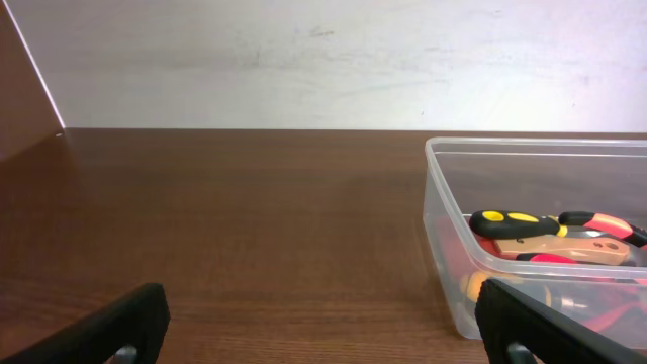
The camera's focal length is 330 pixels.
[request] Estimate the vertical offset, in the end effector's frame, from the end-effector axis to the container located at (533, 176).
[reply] 89 mm down
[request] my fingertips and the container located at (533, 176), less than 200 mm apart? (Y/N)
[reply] N
